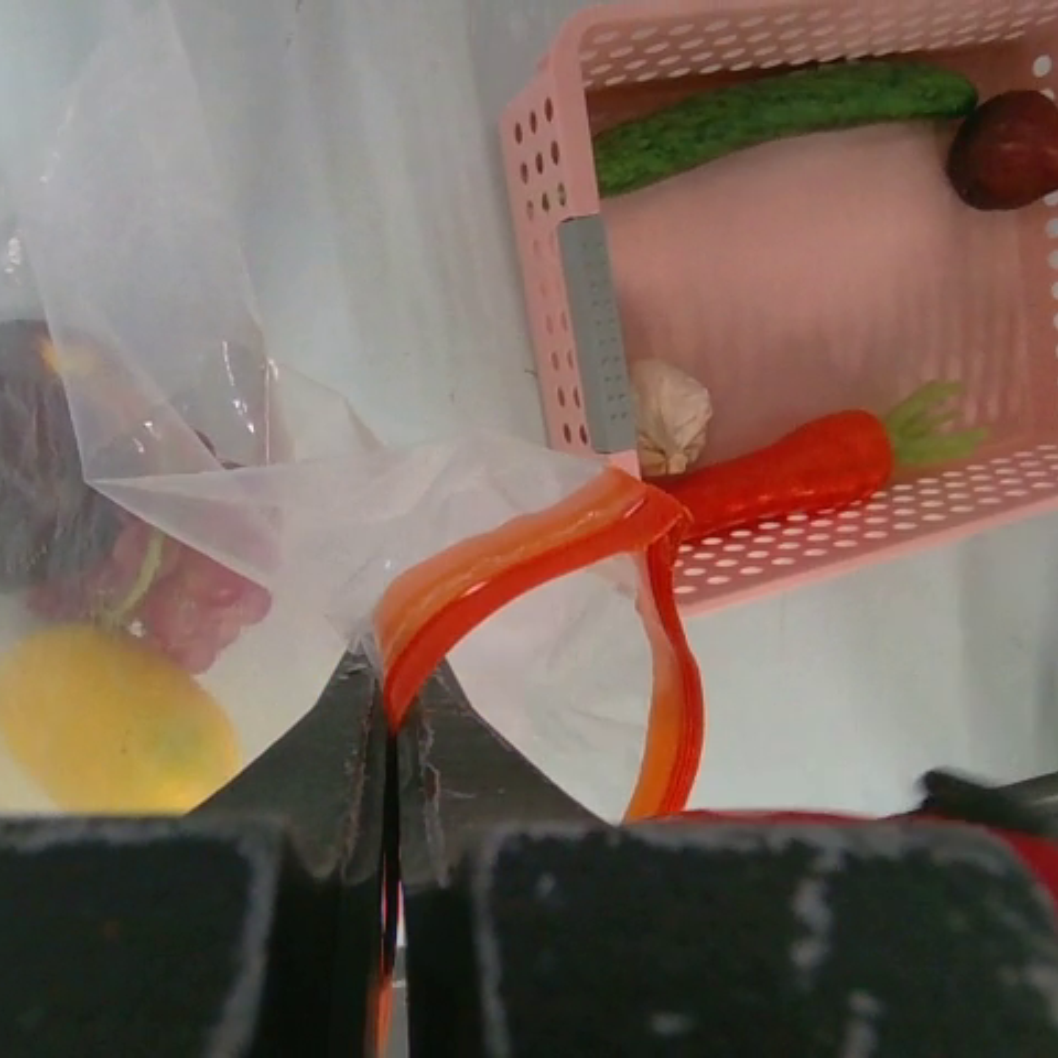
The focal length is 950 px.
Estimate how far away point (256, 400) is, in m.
0.367
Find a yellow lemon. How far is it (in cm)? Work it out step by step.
Pixel: (93, 715)
Opposite edges: (41, 791), (171, 661)
Span in the image = √((171 − 41)² + (791 − 661)²) = 184 px
Actual span ≈ 6.7 cm
Distance = focal length × actual span / span in the image = 950 × 6.7 / 184 = 34.6 cm
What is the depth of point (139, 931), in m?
0.032
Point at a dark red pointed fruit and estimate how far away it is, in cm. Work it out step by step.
Pixel: (1019, 150)
Opposite edges: (1000, 96), (1042, 200)
Span in the image = √((1042 − 1000)² + (200 − 96)²) = 112 px
Actual span ≈ 5.1 cm
Distance = focal length × actual span / span in the image = 950 × 5.1 / 112 = 43.3 cm
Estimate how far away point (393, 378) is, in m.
0.385
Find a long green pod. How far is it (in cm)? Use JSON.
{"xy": [776, 115], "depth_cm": 39.1}
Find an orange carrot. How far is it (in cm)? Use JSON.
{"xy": [814, 463], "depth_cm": 40.8}
